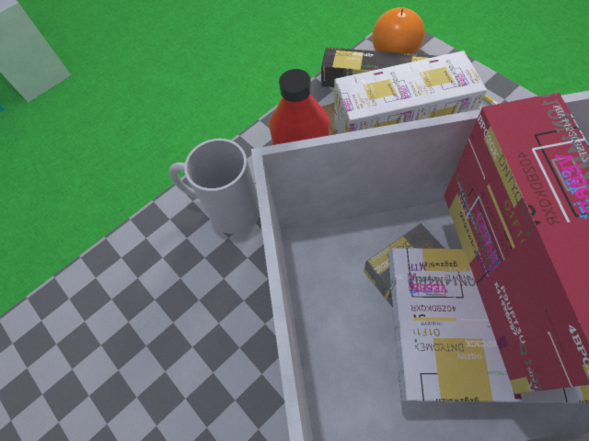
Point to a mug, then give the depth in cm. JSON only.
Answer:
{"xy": [219, 171], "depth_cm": 54.0}

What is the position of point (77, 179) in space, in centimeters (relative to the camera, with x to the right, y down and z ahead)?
(-76.2, -14.4, 146.9)

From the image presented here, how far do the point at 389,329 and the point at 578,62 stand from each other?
157.6 cm

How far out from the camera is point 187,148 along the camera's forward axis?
1.494 meters

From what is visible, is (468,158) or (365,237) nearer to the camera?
(468,158)

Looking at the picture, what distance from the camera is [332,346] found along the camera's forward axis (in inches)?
18.80

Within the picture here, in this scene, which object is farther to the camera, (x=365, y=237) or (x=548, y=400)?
(x=365, y=237)

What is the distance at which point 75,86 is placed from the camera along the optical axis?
167.8cm

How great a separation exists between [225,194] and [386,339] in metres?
0.247

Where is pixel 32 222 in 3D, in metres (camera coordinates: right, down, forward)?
(-0.878, 0.008, 1.402)

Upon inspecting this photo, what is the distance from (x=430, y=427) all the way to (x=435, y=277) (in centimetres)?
15.7

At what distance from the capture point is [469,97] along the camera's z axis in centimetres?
50.8

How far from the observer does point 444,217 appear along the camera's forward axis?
1.771 feet

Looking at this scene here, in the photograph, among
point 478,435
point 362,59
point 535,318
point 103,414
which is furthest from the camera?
point 362,59

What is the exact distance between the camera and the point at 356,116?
0.498 metres

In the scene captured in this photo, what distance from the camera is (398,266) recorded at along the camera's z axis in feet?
1.436

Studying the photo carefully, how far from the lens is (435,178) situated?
0.493 m

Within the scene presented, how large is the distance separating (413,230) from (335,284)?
0.114 m

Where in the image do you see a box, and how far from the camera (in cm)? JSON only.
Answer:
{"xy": [407, 93], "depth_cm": 50.8}
